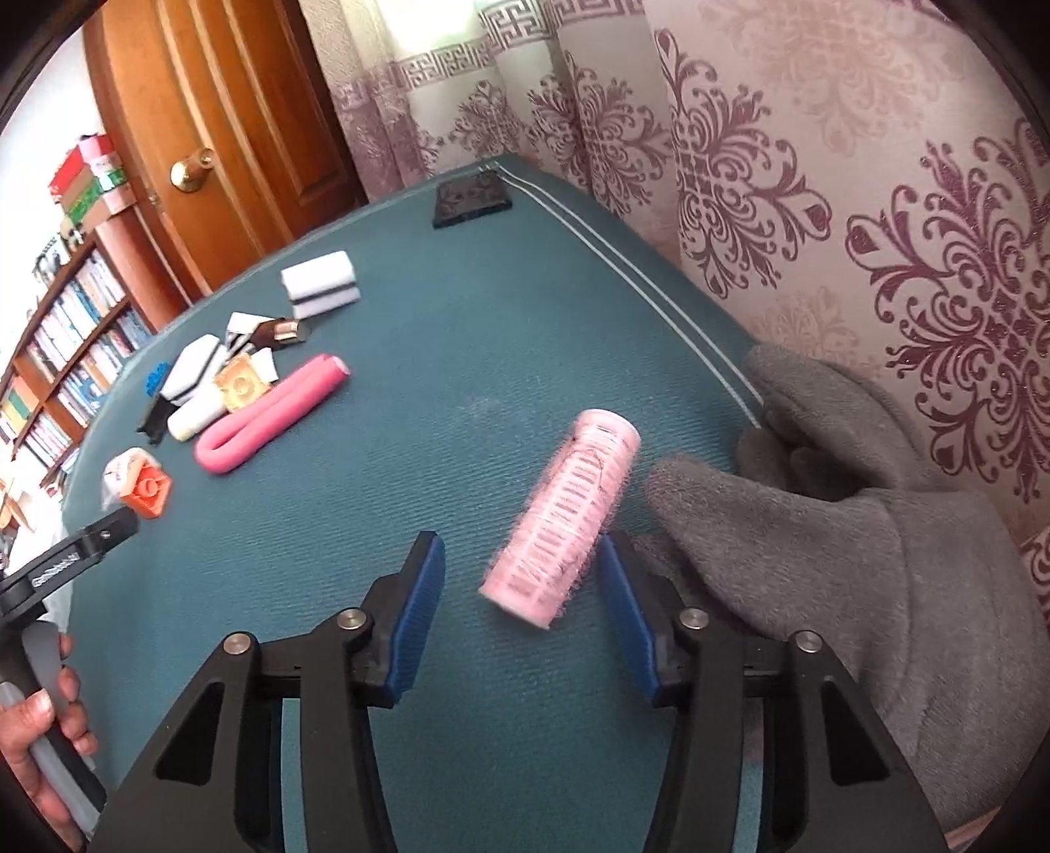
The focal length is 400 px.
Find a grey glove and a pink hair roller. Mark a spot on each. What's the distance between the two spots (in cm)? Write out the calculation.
Grey glove: at (853, 558), depth ≈ 6.6 cm
Pink hair roller: at (564, 512), depth ≈ 11.0 cm
Difference across the image ≈ 6.6 cm
Depth difference = 11.0 - 6.6 = 4.4 cm
Total distance = √(difference across the image² + depth difference²) = √(6.6² + 4.4²) = 7.9 cm
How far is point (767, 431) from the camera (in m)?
0.129
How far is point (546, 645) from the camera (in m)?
0.117
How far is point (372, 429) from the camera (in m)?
0.190
